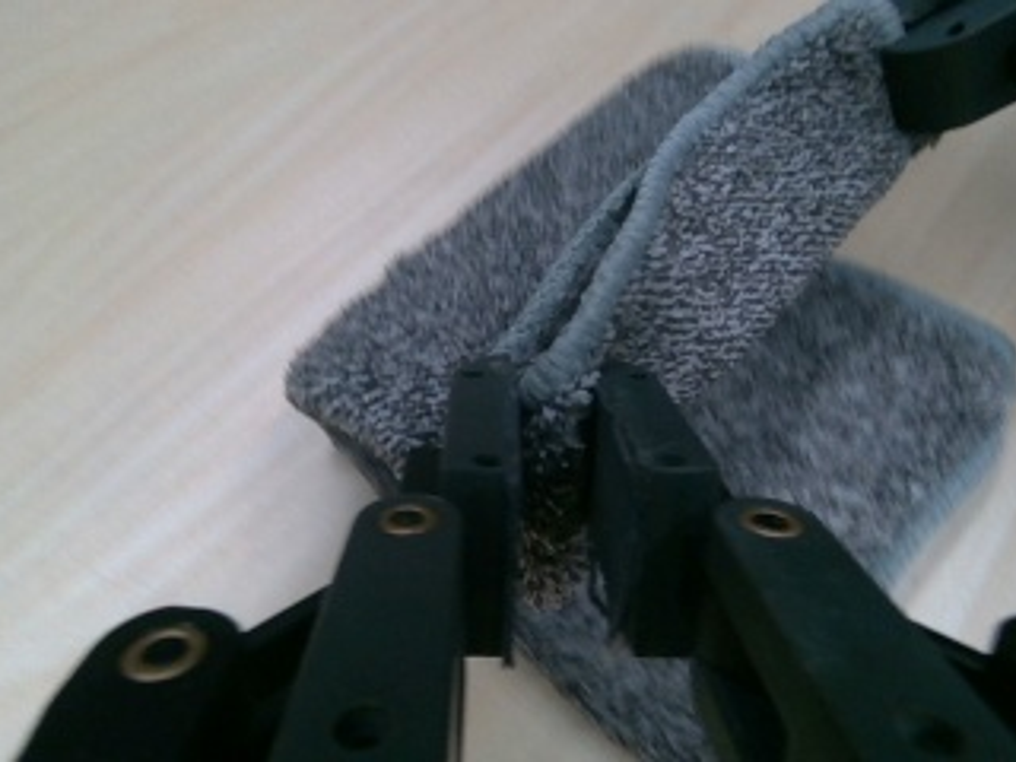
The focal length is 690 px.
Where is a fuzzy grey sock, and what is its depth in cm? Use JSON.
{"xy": [639, 252], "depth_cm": 10.7}
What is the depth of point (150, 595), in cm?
15.8
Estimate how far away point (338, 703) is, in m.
0.05
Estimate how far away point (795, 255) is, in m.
0.13
